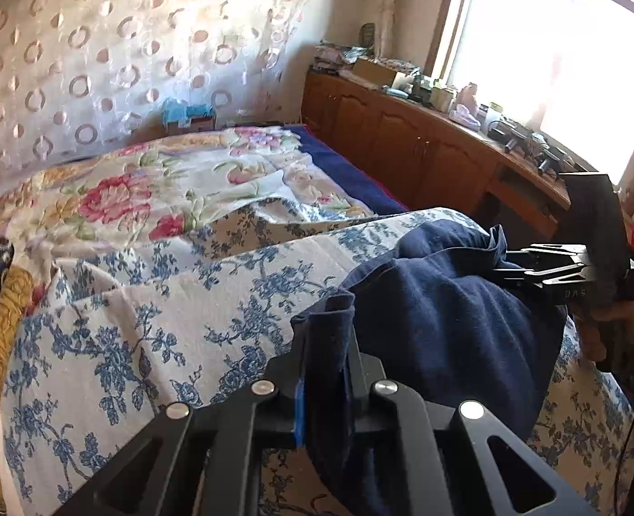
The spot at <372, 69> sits 54 inches from the camera.
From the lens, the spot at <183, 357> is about 6 inches away.
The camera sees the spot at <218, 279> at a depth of 8 inches.
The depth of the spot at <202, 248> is 21 inches.
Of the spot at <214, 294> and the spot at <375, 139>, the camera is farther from the spot at <375, 139>.
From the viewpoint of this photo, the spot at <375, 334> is 6 inches away.
